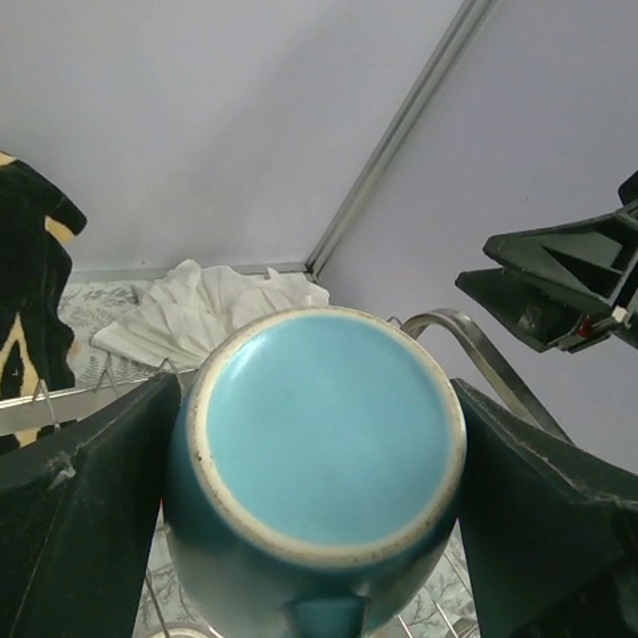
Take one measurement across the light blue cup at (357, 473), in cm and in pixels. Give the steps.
True size ≈ 6.1 cm
Edges: (168, 473), (460, 473)
Size in the image = 460 - 168 = 292 px
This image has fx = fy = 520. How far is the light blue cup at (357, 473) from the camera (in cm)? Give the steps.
Depth = focal length · true size / size in the image = 520 · 6.1 / 292 = 10.9 cm
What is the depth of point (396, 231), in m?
0.920
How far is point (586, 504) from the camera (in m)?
0.067
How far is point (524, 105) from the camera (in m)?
0.715
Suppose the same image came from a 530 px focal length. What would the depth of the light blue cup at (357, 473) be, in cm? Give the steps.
Depth = focal length · true size / size in the image = 530 · 6.1 / 292 = 11.1 cm
